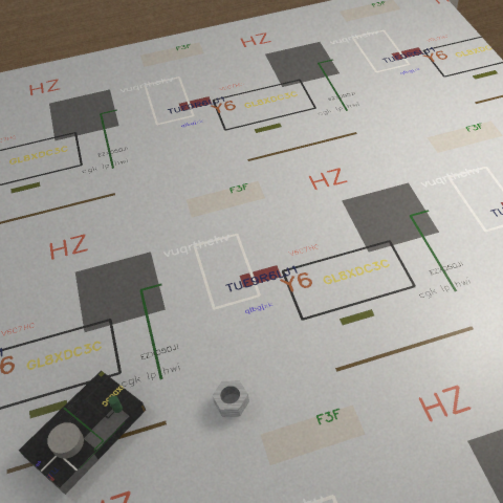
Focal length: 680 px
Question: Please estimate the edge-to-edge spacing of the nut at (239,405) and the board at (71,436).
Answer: ~2.2in.

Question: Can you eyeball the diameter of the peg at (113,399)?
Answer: ~0.3in.

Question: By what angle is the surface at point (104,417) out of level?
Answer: ~0°.

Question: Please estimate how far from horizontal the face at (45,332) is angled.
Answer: ~0°.

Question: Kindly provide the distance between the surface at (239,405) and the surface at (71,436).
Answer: ~5.2in.

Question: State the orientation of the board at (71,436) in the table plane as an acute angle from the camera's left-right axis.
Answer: ~51°.

